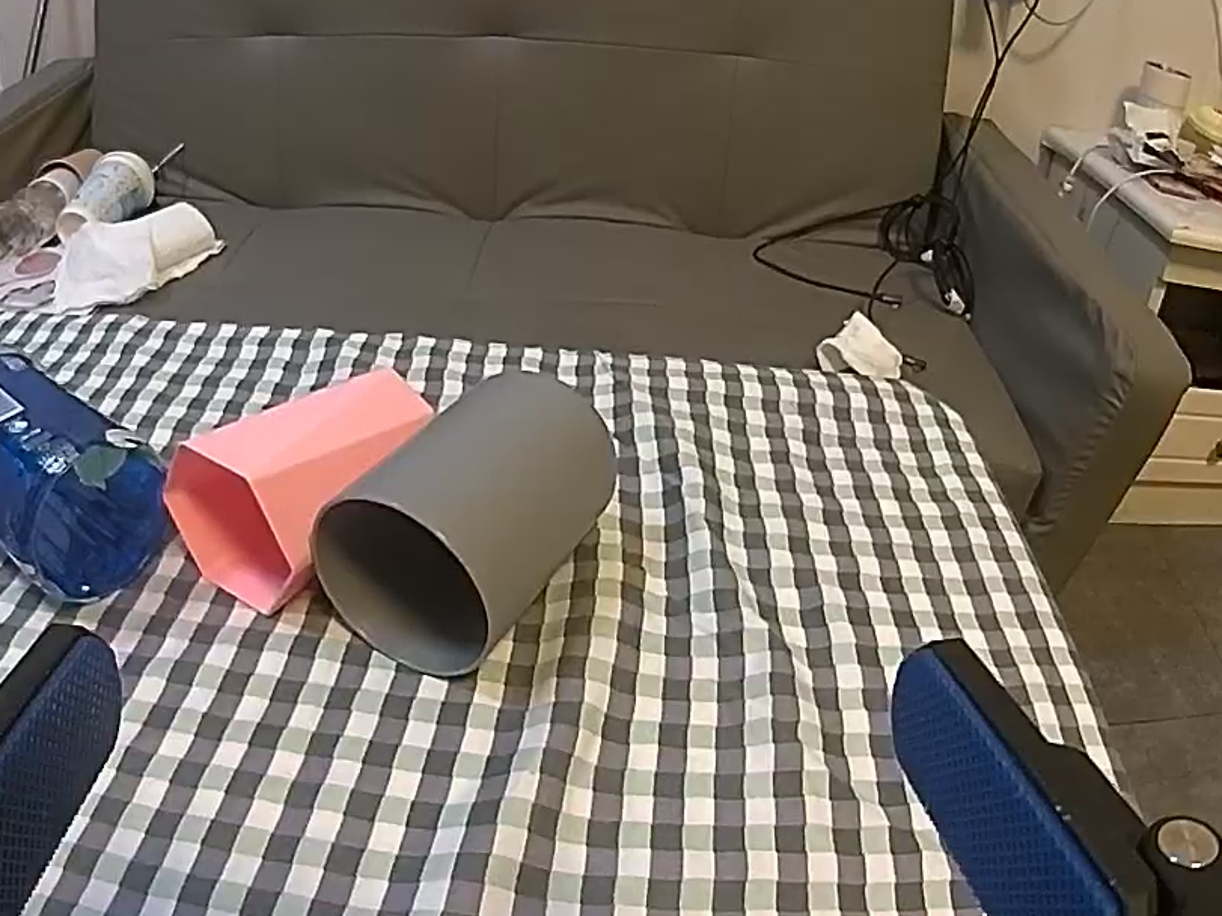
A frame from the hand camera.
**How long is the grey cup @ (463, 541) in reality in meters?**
0.118

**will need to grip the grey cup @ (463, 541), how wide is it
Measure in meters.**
0.066

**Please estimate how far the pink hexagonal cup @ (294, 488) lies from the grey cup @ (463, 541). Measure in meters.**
0.068

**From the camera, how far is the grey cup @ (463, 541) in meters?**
0.271

